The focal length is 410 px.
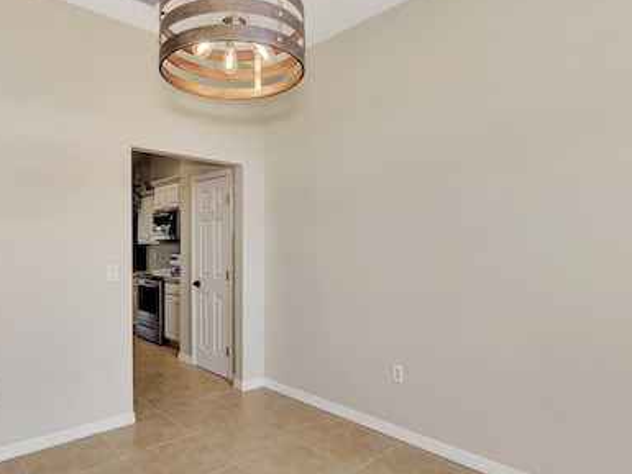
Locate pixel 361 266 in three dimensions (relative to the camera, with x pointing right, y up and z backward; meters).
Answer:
(0.33, -0.24, -3.34)

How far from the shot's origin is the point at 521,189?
263 cm

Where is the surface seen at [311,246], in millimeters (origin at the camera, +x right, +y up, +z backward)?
(-80, -90, -3697)

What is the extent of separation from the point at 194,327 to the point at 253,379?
103 centimetres

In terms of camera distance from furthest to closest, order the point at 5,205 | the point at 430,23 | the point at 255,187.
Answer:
the point at 255,187
the point at 430,23
the point at 5,205

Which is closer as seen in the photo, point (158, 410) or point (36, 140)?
point (36, 140)

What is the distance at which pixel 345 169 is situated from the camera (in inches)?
136

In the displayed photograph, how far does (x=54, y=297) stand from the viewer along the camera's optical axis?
261cm

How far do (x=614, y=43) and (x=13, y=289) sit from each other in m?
3.72

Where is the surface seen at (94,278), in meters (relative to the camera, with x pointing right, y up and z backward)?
(-1.67, -0.31, -2.83)

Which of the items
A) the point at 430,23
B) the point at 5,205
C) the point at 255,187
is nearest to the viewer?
the point at 5,205

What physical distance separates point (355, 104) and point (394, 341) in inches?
74.0

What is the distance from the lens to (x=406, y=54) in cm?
313

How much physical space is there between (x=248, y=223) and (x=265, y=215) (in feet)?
0.68

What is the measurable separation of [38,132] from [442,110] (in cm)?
274

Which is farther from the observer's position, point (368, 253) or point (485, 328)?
point (368, 253)

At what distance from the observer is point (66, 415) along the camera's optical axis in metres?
2.65

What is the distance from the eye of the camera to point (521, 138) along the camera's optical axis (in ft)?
8.67

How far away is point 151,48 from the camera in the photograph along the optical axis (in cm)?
320

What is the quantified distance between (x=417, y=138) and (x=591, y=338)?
5.14ft

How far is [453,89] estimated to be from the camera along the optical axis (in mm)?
2901

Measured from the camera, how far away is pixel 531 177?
2602 millimetres

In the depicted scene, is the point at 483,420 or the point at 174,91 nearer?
the point at 483,420
